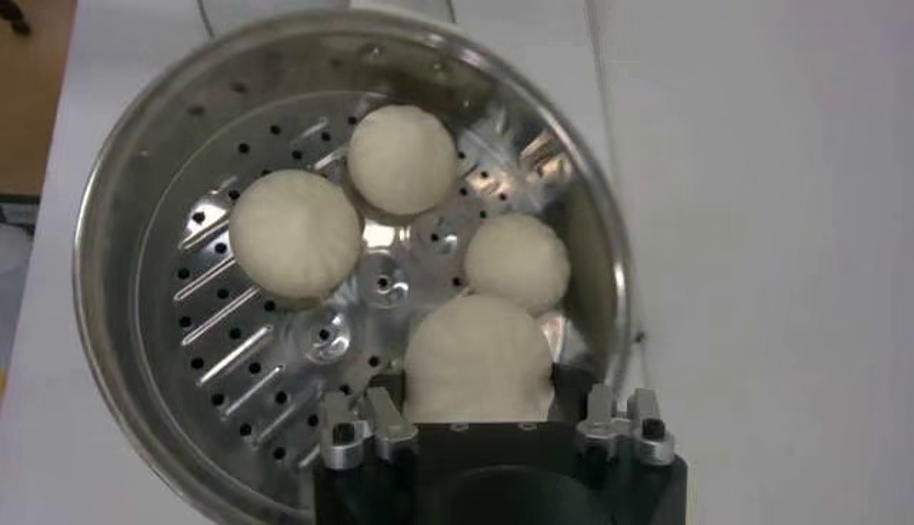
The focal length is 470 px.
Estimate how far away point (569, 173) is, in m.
0.326
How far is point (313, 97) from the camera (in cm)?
32.3
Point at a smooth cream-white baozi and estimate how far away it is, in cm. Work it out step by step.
Location: (293, 221)
Edges: (249, 187), (342, 280)
Size in pixels = √((342 - 249)² + (280 - 187)²) = 132 px
Physical size ≈ 7.3 cm
Distance = focal length · physical size / size in pixels = 470 · 7.3 / 132 = 26.0 cm
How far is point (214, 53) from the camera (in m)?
0.242
